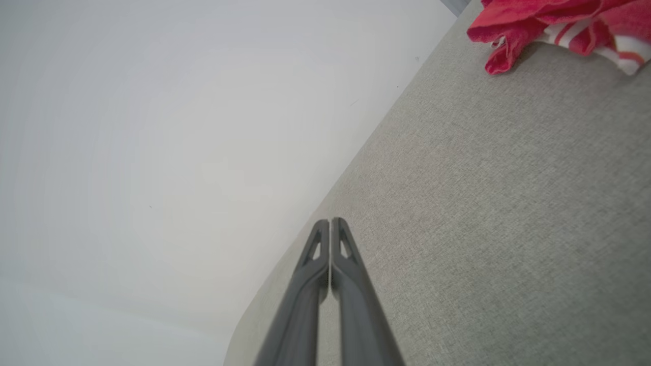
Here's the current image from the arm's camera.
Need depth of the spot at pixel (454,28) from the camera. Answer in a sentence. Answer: The spot at pixel (454,28) appears at a camera distance of 33.7 centimeters.
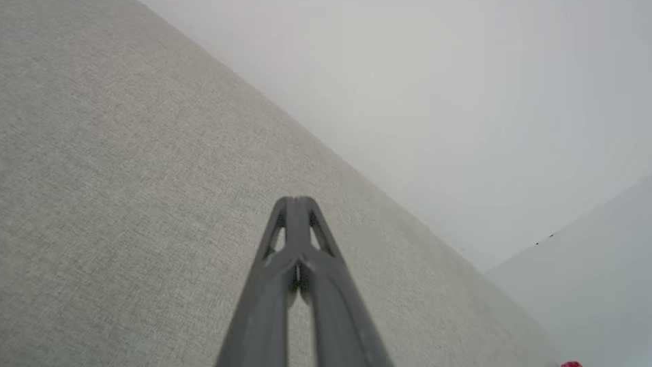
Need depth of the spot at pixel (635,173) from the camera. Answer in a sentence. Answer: The spot at pixel (635,173) appears at a camera distance of 72.7 centimeters.
